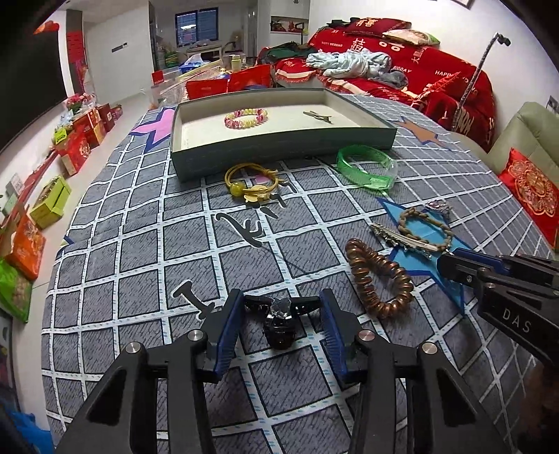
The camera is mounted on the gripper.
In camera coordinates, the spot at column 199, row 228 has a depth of 16.3 cm.
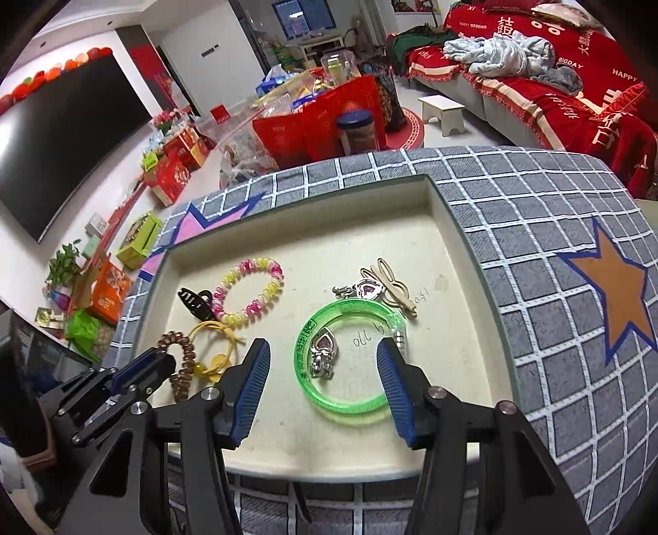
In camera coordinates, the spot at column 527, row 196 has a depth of 18.9 cm.
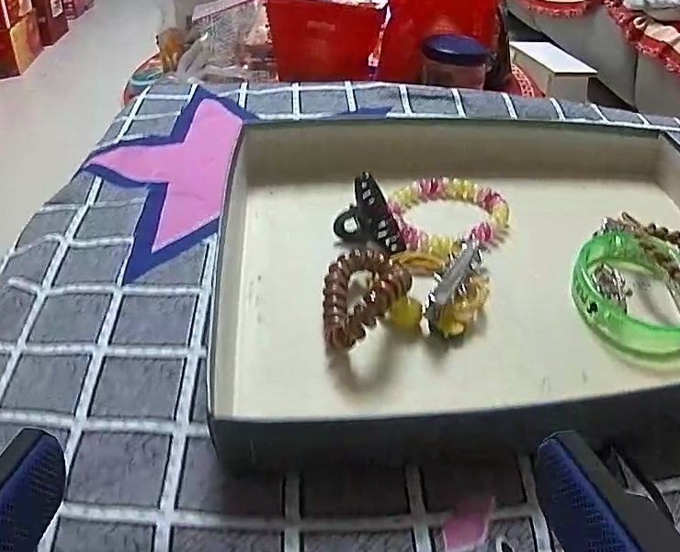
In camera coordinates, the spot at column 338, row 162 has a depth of 33.8 cm.
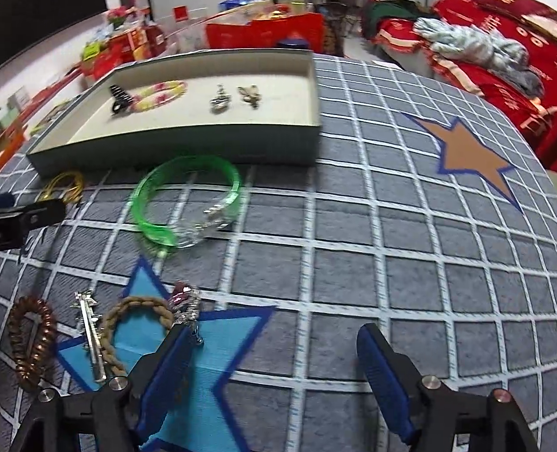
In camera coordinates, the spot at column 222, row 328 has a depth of 12.6 cm.
